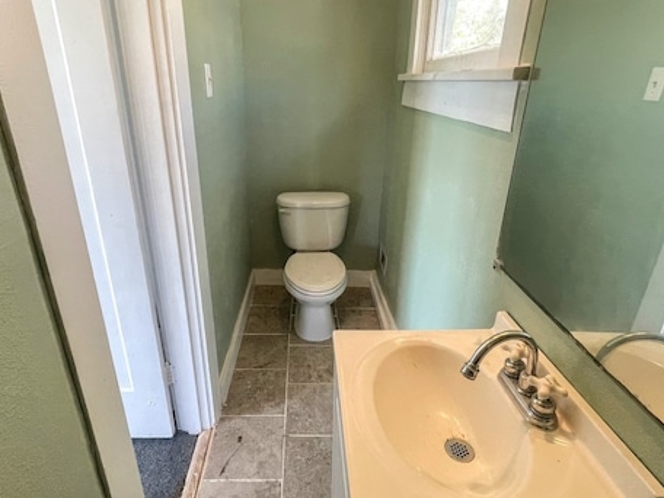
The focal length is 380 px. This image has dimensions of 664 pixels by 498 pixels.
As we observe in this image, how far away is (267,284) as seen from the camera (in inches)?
106

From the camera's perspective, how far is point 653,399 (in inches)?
22.9

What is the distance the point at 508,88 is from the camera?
0.90 metres

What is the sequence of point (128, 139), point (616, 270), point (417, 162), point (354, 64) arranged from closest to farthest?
point (616, 270) → point (128, 139) → point (417, 162) → point (354, 64)

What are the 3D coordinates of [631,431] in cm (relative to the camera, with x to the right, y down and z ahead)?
(45, 27, 62)

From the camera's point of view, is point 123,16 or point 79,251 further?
point 123,16

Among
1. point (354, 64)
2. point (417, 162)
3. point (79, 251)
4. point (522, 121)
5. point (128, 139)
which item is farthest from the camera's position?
point (354, 64)

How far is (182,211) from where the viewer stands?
1207 millimetres

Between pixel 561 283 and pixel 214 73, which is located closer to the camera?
pixel 561 283

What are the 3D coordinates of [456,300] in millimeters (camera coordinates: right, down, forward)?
(396, 163, 1261)

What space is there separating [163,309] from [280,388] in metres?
0.75

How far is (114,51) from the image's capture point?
1.01 metres

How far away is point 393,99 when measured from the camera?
7.10ft

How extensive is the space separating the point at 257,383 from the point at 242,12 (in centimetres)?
197

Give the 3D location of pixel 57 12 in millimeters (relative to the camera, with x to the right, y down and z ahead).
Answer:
(-731, -630, 937)

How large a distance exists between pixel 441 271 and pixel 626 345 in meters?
0.76

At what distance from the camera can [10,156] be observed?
0.41 m

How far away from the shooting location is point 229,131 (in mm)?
1783

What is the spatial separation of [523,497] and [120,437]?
68 cm

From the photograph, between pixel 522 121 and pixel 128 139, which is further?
pixel 128 139

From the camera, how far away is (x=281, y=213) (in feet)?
7.51

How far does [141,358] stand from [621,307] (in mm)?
1398

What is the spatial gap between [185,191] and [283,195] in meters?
1.11
